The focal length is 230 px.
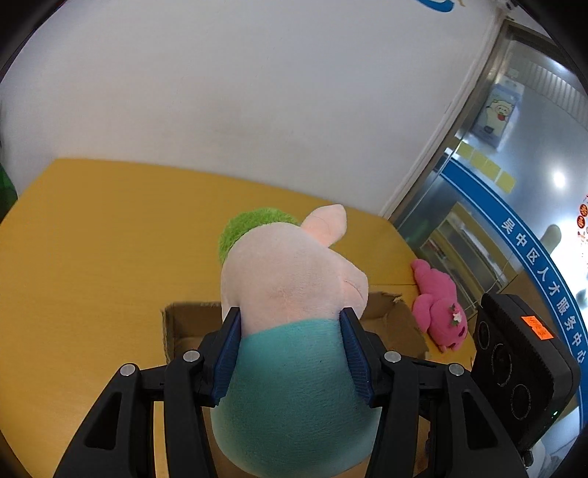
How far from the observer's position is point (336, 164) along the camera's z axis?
2.586 feet

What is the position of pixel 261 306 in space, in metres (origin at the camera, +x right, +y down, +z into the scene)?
(-0.017, 0.031, 0.126)

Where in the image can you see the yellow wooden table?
(92, 257)

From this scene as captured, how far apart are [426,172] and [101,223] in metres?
1.178

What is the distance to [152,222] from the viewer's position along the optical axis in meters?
0.415

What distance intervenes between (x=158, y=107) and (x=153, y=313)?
0.535 metres

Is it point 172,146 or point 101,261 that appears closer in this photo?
point 101,261

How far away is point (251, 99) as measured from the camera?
52.6cm

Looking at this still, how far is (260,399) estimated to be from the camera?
3.53 inches

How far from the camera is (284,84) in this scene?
0.519 m

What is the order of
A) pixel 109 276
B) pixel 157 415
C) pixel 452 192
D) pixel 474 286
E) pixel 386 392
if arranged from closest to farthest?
pixel 386 392 → pixel 157 415 → pixel 109 276 → pixel 474 286 → pixel 452 192

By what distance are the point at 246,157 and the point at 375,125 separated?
48.9cm

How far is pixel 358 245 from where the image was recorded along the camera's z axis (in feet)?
2.362

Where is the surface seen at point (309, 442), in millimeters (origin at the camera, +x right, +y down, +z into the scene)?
(9, 85, 75)

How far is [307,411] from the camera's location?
82mm

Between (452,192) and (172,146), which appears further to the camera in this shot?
(452,192)

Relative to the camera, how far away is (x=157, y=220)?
425 millimetres

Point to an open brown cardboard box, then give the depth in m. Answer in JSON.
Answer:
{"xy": [191, 327], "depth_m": 0.277}

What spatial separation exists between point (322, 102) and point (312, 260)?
658mm
